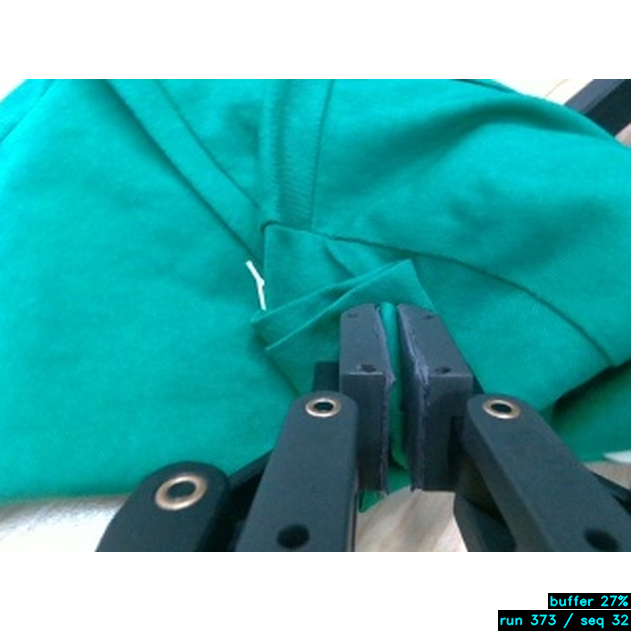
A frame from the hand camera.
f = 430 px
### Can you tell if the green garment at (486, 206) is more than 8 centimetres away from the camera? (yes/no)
yes

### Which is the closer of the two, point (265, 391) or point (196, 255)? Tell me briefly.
Of point (265, 391) and point (196, 255), the shallower in depth is point (265, 391).

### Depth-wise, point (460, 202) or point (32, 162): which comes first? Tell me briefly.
Out of point (460, 202) and point (32, 162), closest to the camera is point (460, 202).

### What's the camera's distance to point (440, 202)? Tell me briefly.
Point (440, 202) sits 13.2 centimetres from the camera.

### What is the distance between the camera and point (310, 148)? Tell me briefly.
From where the picture was taken, point (310, 148) is about 15.5 centimetres away.

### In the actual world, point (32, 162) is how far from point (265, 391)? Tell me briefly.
A string stretched from point (32, 162) to point (265, 391) would measure 12.8 centimetres.

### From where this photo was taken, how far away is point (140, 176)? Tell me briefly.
The estimated depth of point (140, 176) from the camera is 17.1 centimetres.

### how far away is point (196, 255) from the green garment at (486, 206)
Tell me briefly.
From the green garment at (486, 206) to point (196, 255) it is 10.3 centimetres.

